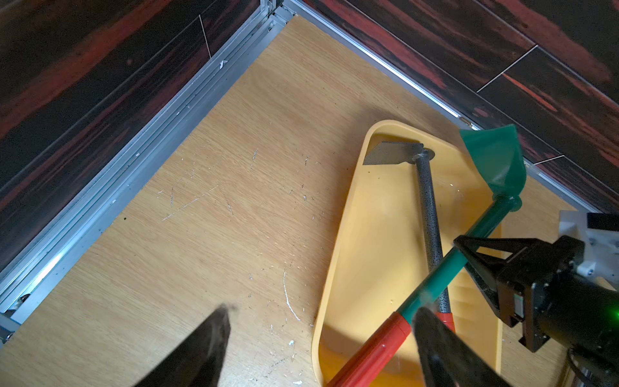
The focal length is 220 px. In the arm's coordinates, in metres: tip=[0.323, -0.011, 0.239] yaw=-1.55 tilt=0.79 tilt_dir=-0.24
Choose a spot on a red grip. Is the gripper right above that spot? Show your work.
Red grip: pixel (370, 359)
Going straight down, the gripper lands at: (276, 280)
Gap right in the image ≈ 0.090 m
Gap up in the image ≈ -0.067 m
Image right, in the arm's axes = (cos(yaw), sin(yaw)) = (cos(-1.55), sin(-1.55)) = (0.021, -1.000)
Image up, in the arm's axes = (-sin(yaw), cos(yaw)) = (1.000, 0.021)
Move = gap right · image right + gap up · image up = 0.090 · (0.021, -1.000) + (-0.067) · (1.000, 0.021) = (-0.065, -0.091) m
New position = tip + move = (0.323, -0.011) + (-0.065, -0.091) = (0.258, -0.102) m
Distance to move = √((-0.065)² + (-0.091)²) = 0.112 m
Lined up (within 0.02 m)? 0.112 ≥ 0.02, so no
